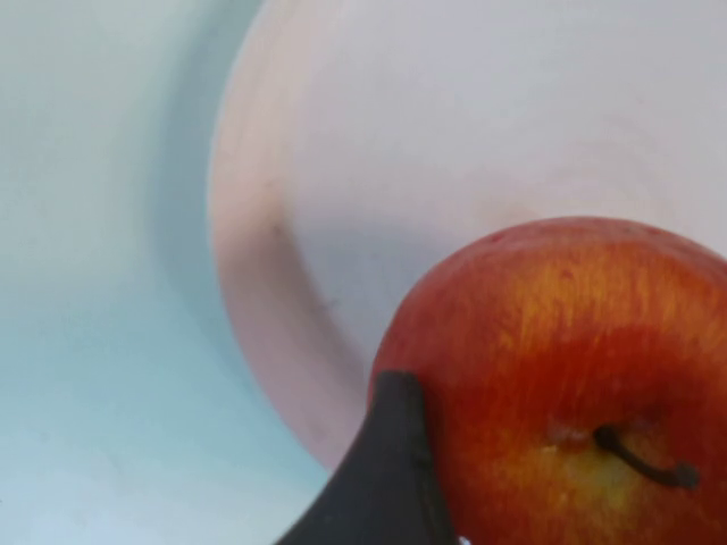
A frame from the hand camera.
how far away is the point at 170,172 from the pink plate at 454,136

8.3 cm

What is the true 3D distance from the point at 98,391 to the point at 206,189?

7.6 cm

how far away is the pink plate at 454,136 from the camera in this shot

18.6 cm

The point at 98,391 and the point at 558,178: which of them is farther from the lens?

The point at 98,391

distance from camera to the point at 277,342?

20.0 cm

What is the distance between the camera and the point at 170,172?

20.3 cm

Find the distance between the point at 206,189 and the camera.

20.2 cm

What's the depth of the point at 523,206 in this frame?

18.8 cm

